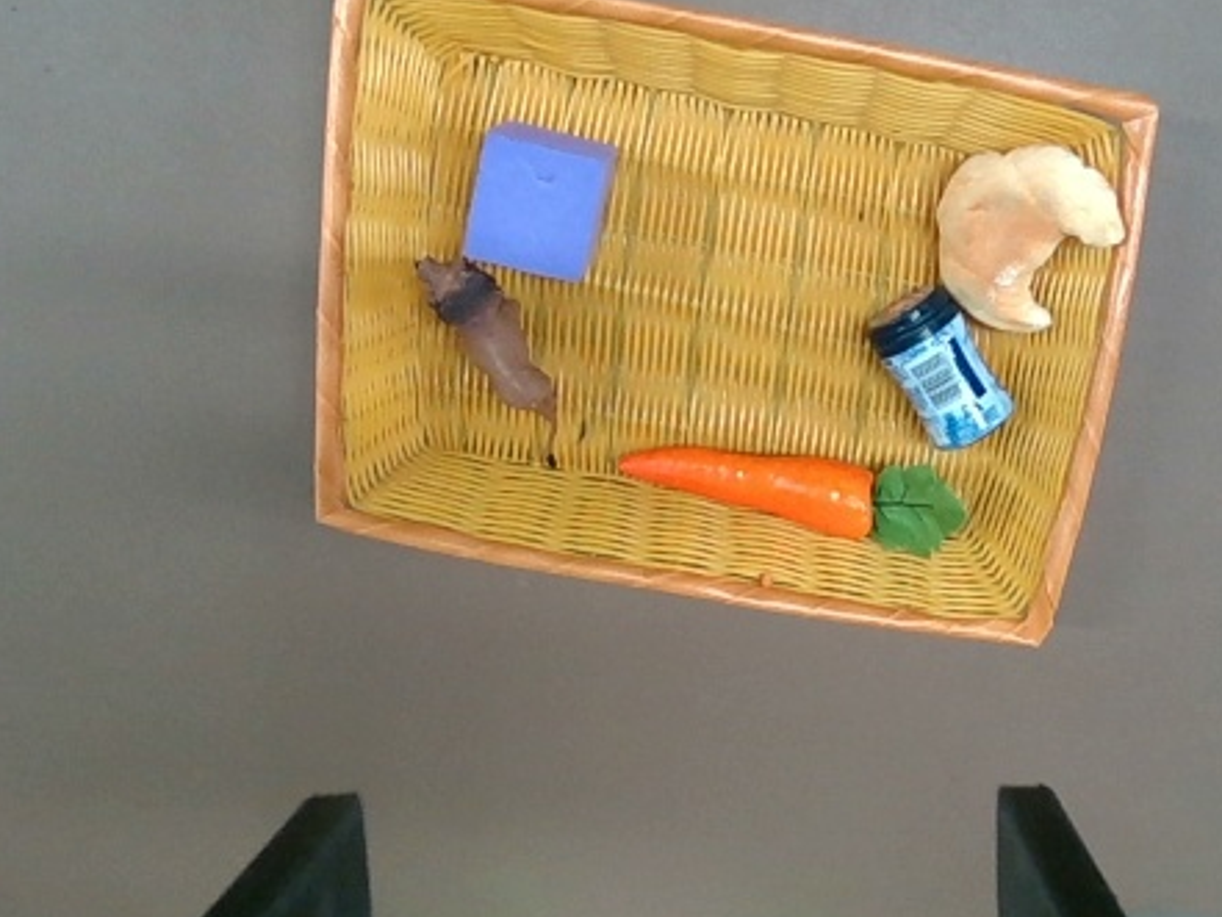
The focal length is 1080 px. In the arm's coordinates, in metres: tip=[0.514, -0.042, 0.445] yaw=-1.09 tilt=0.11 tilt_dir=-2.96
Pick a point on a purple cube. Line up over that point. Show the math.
Purple cube: pixel (544, 181)
Spot straight below the gripper: (755, 346)
Offset right in the image ≈ -0.097 m
Offset up in the image ≈ 0.090 m
Image right, in the arm's axes = (cos(yaw), sin(yaw)) = (cos(-1.09), sin(-1.09)) = (0.462, -0.887)
Image up, in the arm's axes = (-sin(yaw), cos(yaw)) = (0.887, 0.462)
Move = offset right × image right + offset up × image up = -0.097 × (0.462, -0.887) + 0.090 × (0.887, 0.462) = (0.035, 0.128) m
New position = tip + move = (0.514, -0.042) + (0.035, 0.128) = (0.549, 0.086) m
Length of the move = √(0.035² + 0.128²) = 0.133 m
Lined up before moving (within 0.02 m)? 0.133 ≥ 0.02, so no
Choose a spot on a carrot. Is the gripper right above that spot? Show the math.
Carrot: pixel (827, 494)
Spot straight below the gripper: (755, 346)
Offset right in the image ≈ 0.038 m
Offset up in the image ≈ -0.076 m
Image right, in the arm's axes = (cos(yaw), sin(yaw)) = (cos(-1.09), sin(-1.09)) = (0.462, -0.887)
Image up, in the arm's axes = (-sin(yaw), cos(yaw)) = (0.887, 0.462)
Move = offset right × image right + offset up × image up = 0.038 × (0.462, -0.887) + (-0.076) × (0.887, 0.462) = (-0.050, -0.069) m
New position = tip + move = (0.514, -0.042) + (-0.050, -0.069) = (0.464, -0.111) m
Length of the move = √((-0.050)² + (-0.069)²) = 0.085 m
Lined up (within 0.02 m)? 0.085 ≥ 0.02, so no
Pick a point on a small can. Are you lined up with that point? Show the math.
Small can: pixel (921, 339)
Spot straight below the gripper: (755, 346)
Offset right in the image ≈ 0.085 m
Offset up in the image ≈ 0.009 m
Image right, in the arm's axes = (cos(yaw), sin(yaw)) = (cos(-1.09), sin(-1.09)) = (0.462, -0.887)
Image up, in the arm's axes = (-sin(yaw), cos(yaw)) = (0.887, 0.462)
Move = offset right × image right + offset up × image up = 0.085 × (0.462, -0.887) + 0.009 × (0.887, 0.462) = (0.047, -0.071) m
New position = tip + move = (0.514, -0.042) + (0.047, -0.071) = (0.561, -0.113) m
Length of the move = √(0.047² + (-0.071)²) = 0.085 m
Lined up (within 0.02 m)? 0.085 ≥ 0.02, so no
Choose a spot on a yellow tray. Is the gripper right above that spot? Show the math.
Yellow tray: pixel (785, 167)
Spot straight below the gripper: (755, 346)
Offset right in the image ≈ 0.017 m
Offset up in the image ≈ 0.095 m
Image right, in the arm's axes = (cos(yaw), sin(yaw)) = (cos(-1.09), sin(-1.09)) = (0.462, -0.887)
Image up, in the arm's axes = (-sin(yaw), cos(yaw)) = (0.887, 0.462)
Move = offset right × image right + offset up × image up = 0.017 × (0.462, -0.887) + 0.095 × (0.887, 0.462) = (0.092, 0.029) m
New position = tip + move = (0.514, -0.042) + (0.092, 0.029) = (0.606, -0.013) m
Length of the move = √(0.092² + 0.029²) = 0.096 m
Lined up (within 0.02 m)? 0.096 ≥ 0.02, so no
